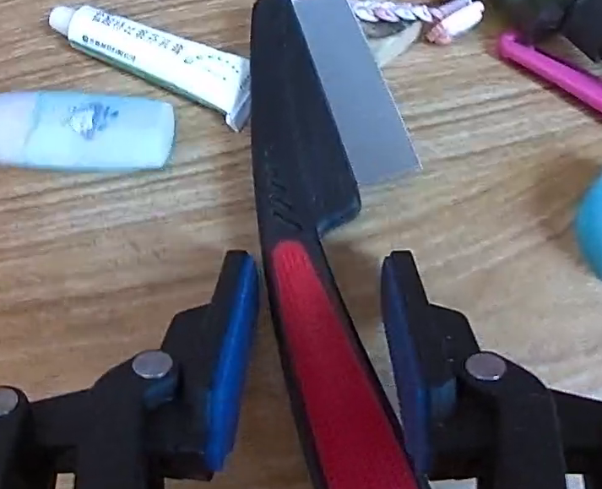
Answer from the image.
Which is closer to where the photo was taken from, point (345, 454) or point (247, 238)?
point (345, 454)
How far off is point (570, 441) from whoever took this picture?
7.0 cm
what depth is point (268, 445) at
11.9 cm
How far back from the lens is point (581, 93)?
15.0 cm
